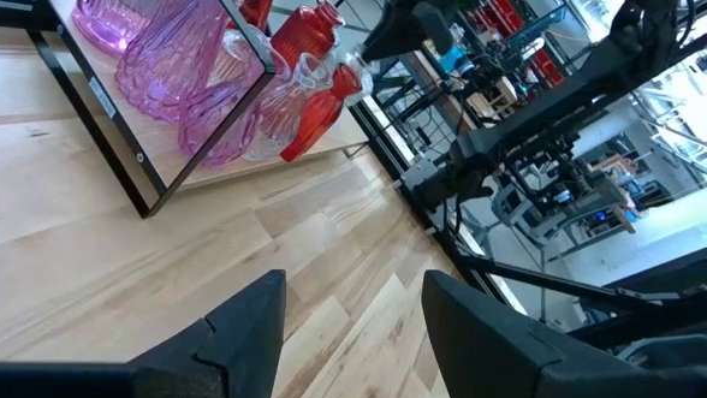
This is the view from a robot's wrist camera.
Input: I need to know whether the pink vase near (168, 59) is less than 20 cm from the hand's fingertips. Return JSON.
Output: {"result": false}
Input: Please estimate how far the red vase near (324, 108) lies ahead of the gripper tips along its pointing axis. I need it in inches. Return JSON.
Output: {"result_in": 12.7}
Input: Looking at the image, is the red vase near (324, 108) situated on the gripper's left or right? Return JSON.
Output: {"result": "left"}
